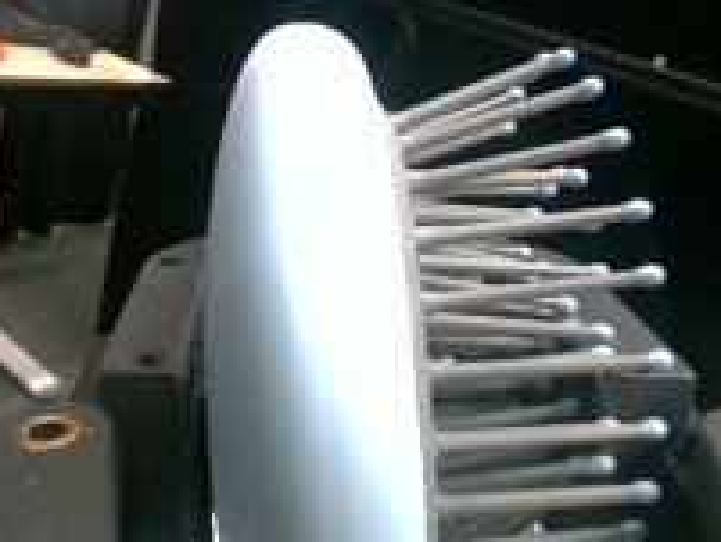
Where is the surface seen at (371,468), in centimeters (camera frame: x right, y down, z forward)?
(0.1, 1.6, 6.3)

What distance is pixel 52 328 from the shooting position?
1881mm

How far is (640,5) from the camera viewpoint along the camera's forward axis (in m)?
1.259

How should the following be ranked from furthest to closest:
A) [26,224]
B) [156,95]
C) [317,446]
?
[26,224] > [156,95] > [317,446]

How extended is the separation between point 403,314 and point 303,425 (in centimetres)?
1.4

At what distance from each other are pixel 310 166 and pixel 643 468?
4.6cm

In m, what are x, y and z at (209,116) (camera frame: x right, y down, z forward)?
(-0.313, -0.318, 1.576)

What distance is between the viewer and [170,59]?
1.559 metres

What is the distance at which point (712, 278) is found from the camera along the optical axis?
4.159 feet

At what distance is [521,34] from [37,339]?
1291mm

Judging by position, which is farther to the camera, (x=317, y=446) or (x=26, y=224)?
(x=26, y=224)

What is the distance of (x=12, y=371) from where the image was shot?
1663 mm

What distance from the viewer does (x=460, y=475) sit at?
7.9 centimetres

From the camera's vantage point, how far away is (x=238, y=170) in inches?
2.89

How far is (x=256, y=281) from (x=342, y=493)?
0.019 m

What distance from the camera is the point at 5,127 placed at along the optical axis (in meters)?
1.986

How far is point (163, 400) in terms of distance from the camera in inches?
2.94

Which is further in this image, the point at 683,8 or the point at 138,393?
the point at 683,8

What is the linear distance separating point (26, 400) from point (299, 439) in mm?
1745

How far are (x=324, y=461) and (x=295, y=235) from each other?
0.064ft

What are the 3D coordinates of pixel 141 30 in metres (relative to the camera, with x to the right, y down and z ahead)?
(-0.527, -0.578, 1.813)

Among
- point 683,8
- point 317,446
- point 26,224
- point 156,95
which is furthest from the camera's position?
point 26,224
